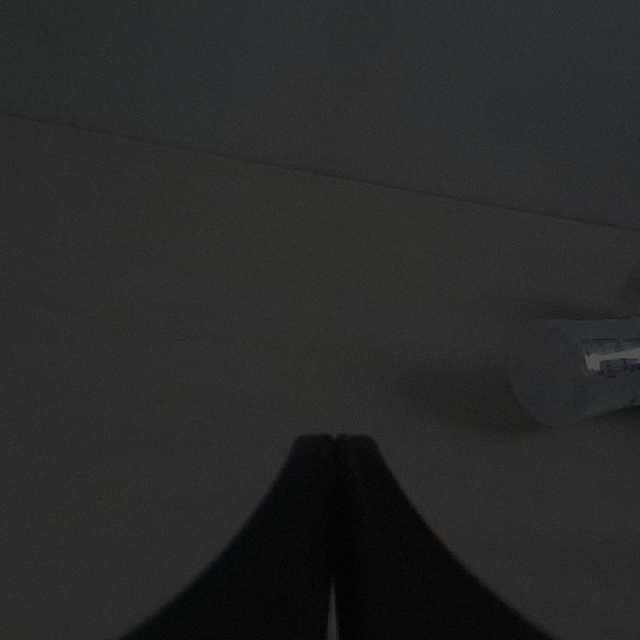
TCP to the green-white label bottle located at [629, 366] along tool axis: 26.4 cm
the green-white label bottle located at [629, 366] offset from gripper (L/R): 17.1 cm right
